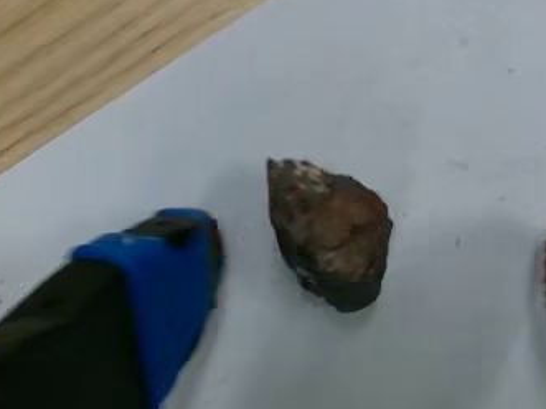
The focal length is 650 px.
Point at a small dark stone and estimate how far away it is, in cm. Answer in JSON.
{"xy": [332, 225], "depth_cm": 9.8}
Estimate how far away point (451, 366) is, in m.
0.125
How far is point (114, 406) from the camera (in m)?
0.098
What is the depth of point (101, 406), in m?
0.094
